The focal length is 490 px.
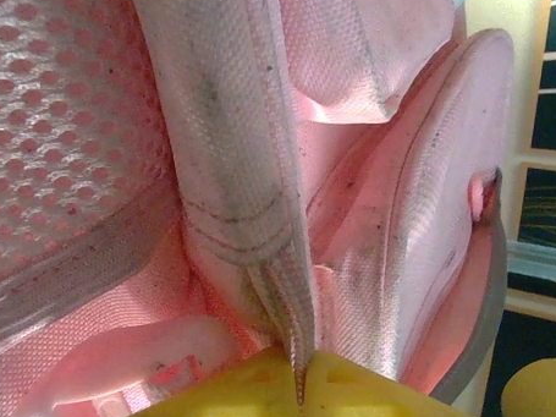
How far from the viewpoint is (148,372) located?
0.09m

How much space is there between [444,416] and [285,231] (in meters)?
0.04

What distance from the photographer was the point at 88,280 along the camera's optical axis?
0.09m

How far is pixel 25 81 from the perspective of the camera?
75 mm

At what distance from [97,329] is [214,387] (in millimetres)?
33

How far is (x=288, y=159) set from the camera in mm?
84

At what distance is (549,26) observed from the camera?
0.54 m

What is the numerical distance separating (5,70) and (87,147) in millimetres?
17

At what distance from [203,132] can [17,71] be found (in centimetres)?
3.0

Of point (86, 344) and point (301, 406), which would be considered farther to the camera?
point (86, 344)

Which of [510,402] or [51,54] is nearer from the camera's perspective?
[51,54]

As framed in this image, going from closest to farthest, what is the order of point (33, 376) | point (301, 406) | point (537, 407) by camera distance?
point (301, 406)
point (33, 376)
point (537, 407)

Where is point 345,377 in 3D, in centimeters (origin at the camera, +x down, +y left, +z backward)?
(2.8, -1.1, -8.0)

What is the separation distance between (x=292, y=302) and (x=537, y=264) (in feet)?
3.01

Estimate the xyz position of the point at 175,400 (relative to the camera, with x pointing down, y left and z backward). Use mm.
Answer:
(28, 15, -72)

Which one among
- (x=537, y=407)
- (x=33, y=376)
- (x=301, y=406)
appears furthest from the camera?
(x=537, y=407)

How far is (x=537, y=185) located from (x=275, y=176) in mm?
784

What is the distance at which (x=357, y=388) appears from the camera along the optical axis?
0.248ft

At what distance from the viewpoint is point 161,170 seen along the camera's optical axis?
3.67 inches

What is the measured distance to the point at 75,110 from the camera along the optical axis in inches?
3.16

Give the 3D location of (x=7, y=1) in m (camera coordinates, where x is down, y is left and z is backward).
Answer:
(-0.030, 0.039, -0.070)

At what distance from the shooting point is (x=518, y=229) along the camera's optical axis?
0.86 meters

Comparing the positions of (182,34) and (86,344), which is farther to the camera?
(86,344)
